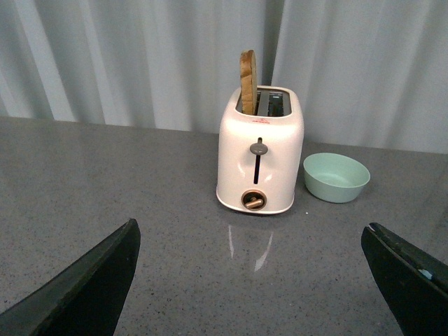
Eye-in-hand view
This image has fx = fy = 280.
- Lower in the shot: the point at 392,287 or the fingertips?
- The point at 392,287
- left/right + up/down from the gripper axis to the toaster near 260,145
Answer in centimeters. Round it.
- Right 4 cm, then down 9 cm
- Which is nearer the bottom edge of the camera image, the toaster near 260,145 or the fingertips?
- The fingertips
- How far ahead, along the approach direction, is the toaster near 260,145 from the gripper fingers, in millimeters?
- ~262 mm
